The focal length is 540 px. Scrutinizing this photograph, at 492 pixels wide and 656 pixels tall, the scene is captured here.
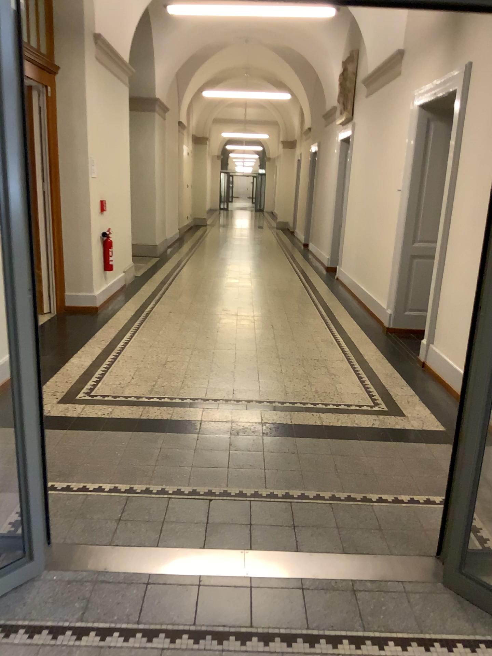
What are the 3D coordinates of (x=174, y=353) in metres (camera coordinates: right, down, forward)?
(-0.64, 0.30, 4.96)

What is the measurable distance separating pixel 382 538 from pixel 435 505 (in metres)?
0.45

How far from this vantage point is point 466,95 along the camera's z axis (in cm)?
427

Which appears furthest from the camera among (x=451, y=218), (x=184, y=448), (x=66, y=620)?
(x=451, y=218)

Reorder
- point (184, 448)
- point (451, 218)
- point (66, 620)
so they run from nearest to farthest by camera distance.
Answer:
point (66, 620), point (184, 448), point (451, 218)

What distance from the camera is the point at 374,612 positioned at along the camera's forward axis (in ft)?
6.59

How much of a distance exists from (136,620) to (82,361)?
3021mm

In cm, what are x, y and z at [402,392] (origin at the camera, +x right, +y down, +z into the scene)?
(121, 55, 421)

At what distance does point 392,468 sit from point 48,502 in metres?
1.82

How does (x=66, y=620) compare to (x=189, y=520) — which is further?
(x=189, y=520)

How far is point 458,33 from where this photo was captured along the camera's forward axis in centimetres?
452

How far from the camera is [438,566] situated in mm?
2221

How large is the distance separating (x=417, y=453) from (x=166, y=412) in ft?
5.38

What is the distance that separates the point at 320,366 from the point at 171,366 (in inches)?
50.5

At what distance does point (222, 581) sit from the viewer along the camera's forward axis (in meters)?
2.12

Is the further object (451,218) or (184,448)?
(451,218)

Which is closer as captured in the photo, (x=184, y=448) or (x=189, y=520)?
(x=189, y=520)

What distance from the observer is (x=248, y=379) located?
4.41m

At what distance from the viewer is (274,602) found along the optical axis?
6.69 feet

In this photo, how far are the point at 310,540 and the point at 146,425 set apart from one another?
1.47 metres

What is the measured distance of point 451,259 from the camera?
4.58m

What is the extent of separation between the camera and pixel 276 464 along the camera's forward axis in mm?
3082

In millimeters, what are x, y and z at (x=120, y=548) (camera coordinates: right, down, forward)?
(-522, 953, 2283)
